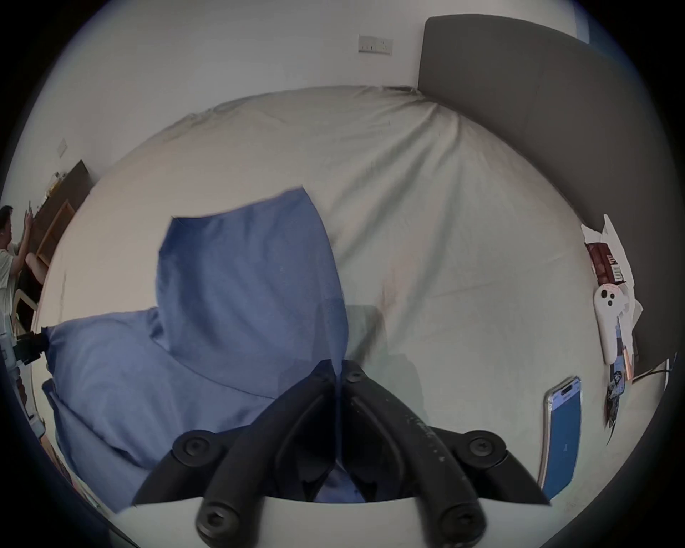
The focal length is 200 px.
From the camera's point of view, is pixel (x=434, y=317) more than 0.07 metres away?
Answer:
yes
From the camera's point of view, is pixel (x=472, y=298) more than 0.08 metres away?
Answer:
yes
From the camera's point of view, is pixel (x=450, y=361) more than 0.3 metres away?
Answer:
no
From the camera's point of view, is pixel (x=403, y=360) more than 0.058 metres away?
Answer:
yes
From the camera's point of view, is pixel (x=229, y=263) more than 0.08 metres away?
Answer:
yes
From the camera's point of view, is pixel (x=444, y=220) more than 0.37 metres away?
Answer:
no
